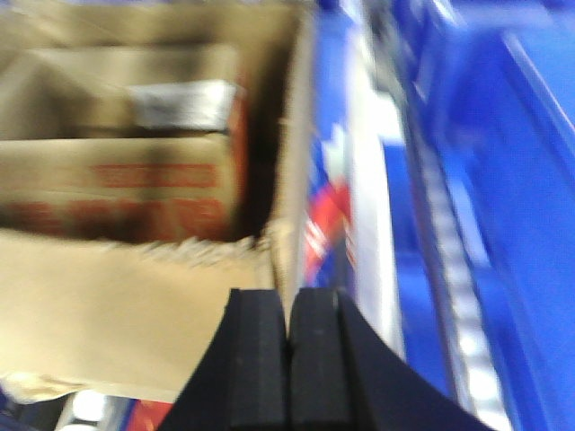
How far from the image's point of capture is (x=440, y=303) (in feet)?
1.407

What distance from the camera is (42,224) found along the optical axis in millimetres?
360

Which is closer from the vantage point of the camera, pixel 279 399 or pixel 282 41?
pixel 279 399

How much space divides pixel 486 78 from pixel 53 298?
470 mm

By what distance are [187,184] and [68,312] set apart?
121 mm

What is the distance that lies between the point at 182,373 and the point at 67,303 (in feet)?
0.284

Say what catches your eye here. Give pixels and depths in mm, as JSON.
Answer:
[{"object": "box", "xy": [109, 314], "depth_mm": 258}]

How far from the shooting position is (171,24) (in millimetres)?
432

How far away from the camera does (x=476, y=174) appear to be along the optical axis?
0.530m

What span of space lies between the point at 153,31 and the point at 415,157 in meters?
0.341

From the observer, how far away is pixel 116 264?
0.739 feet

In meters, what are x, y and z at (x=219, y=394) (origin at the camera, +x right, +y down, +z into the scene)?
(-0.011, 0.032, 0.072)

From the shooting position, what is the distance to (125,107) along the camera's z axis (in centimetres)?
43.5

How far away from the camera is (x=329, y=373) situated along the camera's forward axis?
0.268ft

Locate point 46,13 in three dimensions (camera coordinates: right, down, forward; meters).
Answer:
(-0.234, -0.183, 0.433)

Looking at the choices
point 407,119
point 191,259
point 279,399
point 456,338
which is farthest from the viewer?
point 407,119

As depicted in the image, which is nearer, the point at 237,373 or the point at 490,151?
the point at 237,373

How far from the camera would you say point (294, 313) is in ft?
0.321
